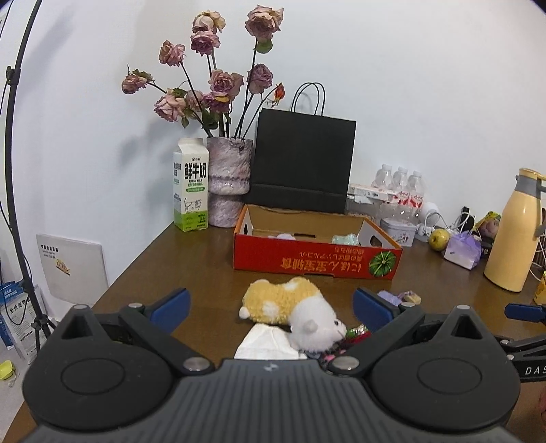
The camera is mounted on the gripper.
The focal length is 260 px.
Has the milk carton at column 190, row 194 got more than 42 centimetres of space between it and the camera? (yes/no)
Yes.

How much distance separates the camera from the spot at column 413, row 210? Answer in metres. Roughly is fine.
0.74 metres.

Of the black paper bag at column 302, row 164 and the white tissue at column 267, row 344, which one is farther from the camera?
The black paper bag.

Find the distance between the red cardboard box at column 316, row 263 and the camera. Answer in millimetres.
457 millimetres.

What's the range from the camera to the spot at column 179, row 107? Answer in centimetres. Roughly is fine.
49 centimetres.

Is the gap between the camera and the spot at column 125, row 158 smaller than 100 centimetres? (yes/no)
Yes.

